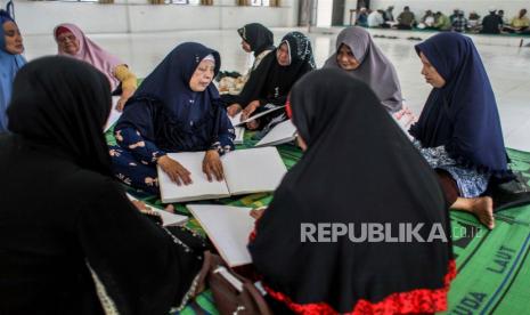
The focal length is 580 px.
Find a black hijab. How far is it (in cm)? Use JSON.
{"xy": [63, 108], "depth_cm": 151.0}
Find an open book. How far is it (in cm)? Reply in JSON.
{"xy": [235, 175], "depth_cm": 244.2}
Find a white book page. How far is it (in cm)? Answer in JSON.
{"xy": [196, 178], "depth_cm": 236.3}
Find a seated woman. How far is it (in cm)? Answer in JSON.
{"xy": [462, 124], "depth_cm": 232.7}
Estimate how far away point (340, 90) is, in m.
1.552
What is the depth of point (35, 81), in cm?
149.8
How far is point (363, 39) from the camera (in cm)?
299.0
